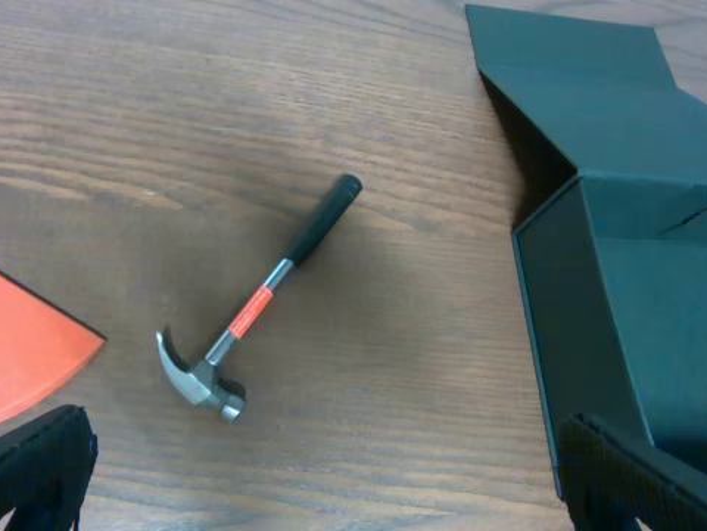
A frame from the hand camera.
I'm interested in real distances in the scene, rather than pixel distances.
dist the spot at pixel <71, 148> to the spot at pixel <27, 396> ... 0.167 meters
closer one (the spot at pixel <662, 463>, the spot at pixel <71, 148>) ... the spot at pixel <662, 463>
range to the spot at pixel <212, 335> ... 0.287 meters
